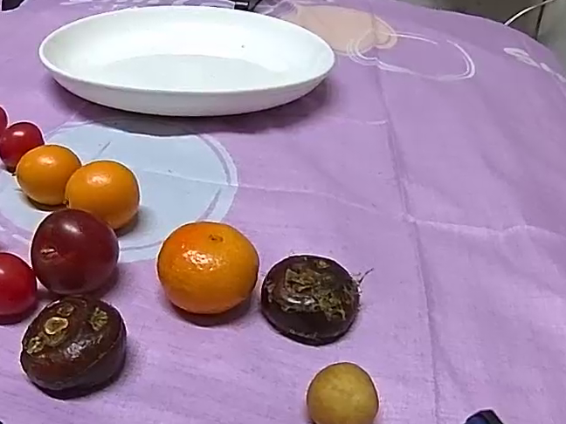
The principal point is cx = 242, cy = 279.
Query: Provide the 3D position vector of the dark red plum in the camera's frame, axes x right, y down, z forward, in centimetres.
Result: (-7.0, -0.6, 22.3)
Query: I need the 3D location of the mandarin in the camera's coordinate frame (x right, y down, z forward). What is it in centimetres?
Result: (-1.2, 0.1, 22.3)
